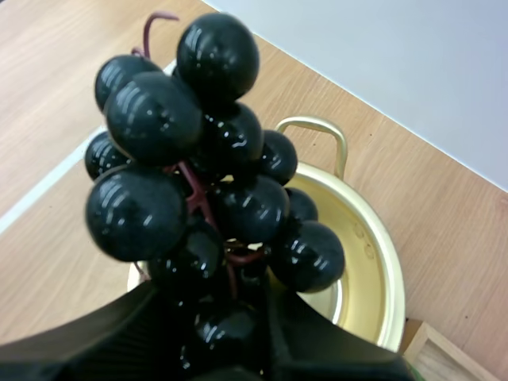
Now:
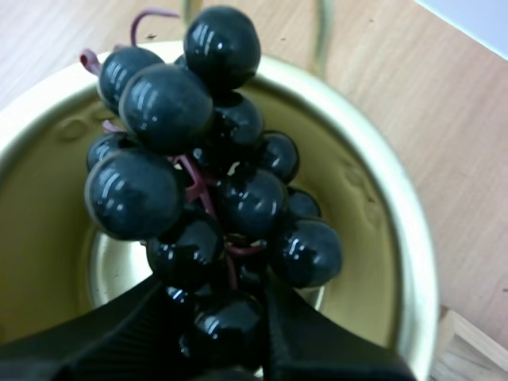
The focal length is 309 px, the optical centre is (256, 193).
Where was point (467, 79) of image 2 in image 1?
[434, 173]
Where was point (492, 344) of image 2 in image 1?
[453, 346]
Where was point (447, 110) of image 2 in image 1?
[422, 193]
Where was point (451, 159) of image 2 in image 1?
[426, 225]
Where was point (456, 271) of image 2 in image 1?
[432, 301]
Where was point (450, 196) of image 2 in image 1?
[426, 249]
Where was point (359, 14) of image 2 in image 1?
[363, 130]
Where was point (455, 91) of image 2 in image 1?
[426, 181]
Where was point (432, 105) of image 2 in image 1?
[412, 189]
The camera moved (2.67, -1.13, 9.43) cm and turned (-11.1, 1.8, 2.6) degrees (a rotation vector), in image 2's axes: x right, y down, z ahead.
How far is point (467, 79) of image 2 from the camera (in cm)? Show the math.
Same point in image 1: (434, 173)
Lens distortion: small
Without the rotation = (434, 173) rotated by (11.1, -1.8, -2.6) degrees = (425, 104)
Parallax in x = 425 - 467 = -42 px
Pixels from centre = 425 - 256 = 169 px
Depth = (focal length × move right - pixels from centre × move ahead) / parallax = (309 × 2.67 - 169 × 9.43) / (-42) = (825.03 - 1593.67) / (-42) = -768.64 / (-42) = 18.3 cm
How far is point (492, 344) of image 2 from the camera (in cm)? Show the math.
Same point in image 1: (453, 346)
Lens distortion: small
Without the rotation = (453, 346) rotated by (11.1, -1.8, -2.6) degrees = (432, 267)
Parallax in y = 267 - 344 = -77 px
Pixels from centre = 267 - 193 = 74 px
Depth = (focal length × move down - pixels from centre × move ahead) / parallax = (309 × (-1.13) - 74 × 9.43) / (-77) = (-349.17 - 697.82) / (-77) = -1046.99 / (-77) = 13.6 cm
